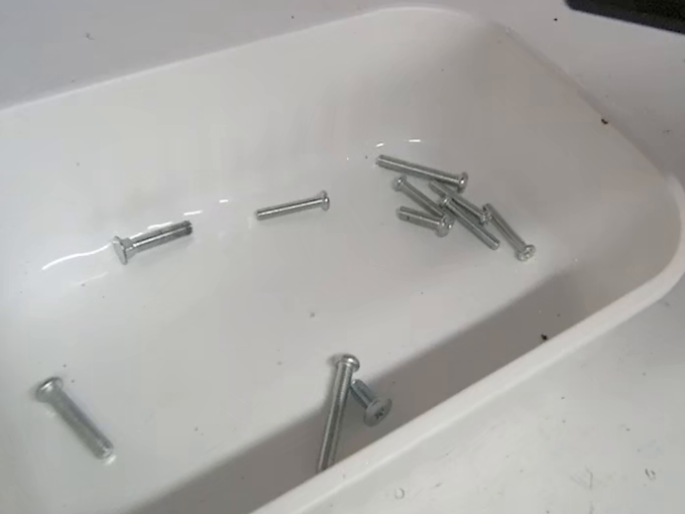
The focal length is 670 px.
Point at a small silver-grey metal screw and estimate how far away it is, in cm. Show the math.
Pixel: (52, 392)
Edges: (42, 383), (114, 455)
Size in pixels = √((114 − 42)² + (455 − 383)²) = 102 px
Real size ≈ 3.6 cm
Distance = focal length × real size ÷ size in pixels = 670 × 3.6 ÷ 102 = 23.6 cm
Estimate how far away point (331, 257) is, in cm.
28.7
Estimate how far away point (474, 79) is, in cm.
29.9
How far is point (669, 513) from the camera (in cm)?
24.1
